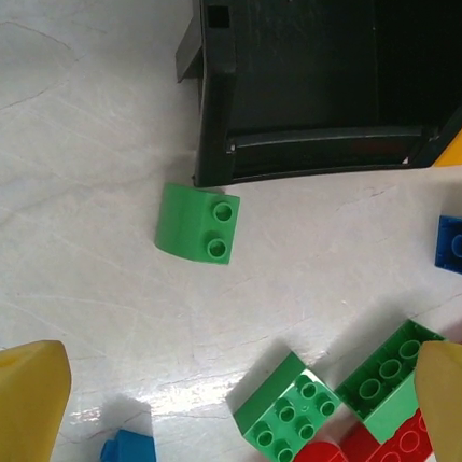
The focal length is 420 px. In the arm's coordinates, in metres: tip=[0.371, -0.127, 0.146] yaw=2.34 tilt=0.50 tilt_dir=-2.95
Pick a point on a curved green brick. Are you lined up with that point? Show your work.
Curved green brick: at (196, 224)
Going straight down, the gripper lands at: (169, 265)
Offset right in the picture: about 0.010 m
Offset up in the picture: about 0.023 m
Picture right, in the arm's axes = (cos(yaw), sin(yaw)) = (cos(2.34), sin(2.34)) = (-0.696, 0.718)
Picture up, in the arm's axes = (-sin(yaw), cos(yaw)) = (-0.718, -0.696)
Move = offset right * picture right + offset up * picture up = 0.010 * (-0.696, 0.718) + 0.023 * (-0.718, -0.696) = (-0.023, -0.009) m
Goal = tip + move = (0.371, -0.127) + (-0.023, -0.009) = (0.348, -0.136) m
Length of the move = sqrt((-0.023)^2 + (-0.009)^2) = 0.025 m
Lined up (within 0.02 m)? 0.025 >= 0.02, so no
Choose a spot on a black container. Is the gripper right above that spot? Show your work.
Black container: at (337, 58)
Going straight down, the gripper lands at: (169, 265)
Offset right in the picture: about 0.090 m
Offset up in the picture: about 0.108 m
Picture right, in the arm's axes = (cos(yaw), sin(yaw)) = (cos(2.34), sin(2.34)) = (-0.696, 0.718)
Picture up, in the arm's axes = (-sin(yaw), cos(yaw)) = (-0.718, -0.696)
Move = offset right * picture right + offset up * picture up = 0.090 * (-0.696, 0.718) + 0.108 * (-0.718, -0.696) = (-0.140, -0.011) m
Goal = tip + move = (0.371, -0.127) + (-0.140, -0.011) = (0.231, -0.138) m
Length of the move = sqrt((-0.140)^2 + (-0.011)^2) = 0.140 m
Lined up (within 0.02 m)? 0.140 >= 0.02, so no
